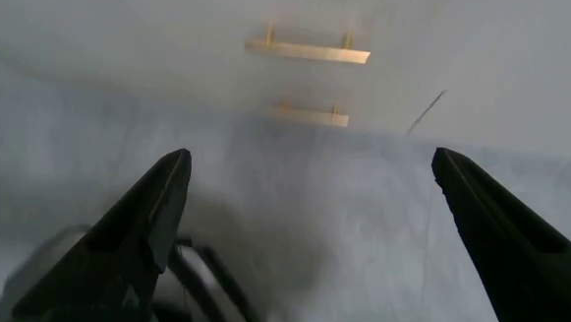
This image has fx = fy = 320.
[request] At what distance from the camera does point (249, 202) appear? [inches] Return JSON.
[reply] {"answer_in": 30.3}
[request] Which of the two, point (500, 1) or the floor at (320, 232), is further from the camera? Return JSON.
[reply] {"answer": "floor at (320, 232)"}
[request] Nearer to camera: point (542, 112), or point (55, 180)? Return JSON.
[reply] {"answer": "point (542, 112)"}
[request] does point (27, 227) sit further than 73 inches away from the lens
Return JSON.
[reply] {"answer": false}
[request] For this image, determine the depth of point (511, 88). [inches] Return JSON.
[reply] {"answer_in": 16.5}
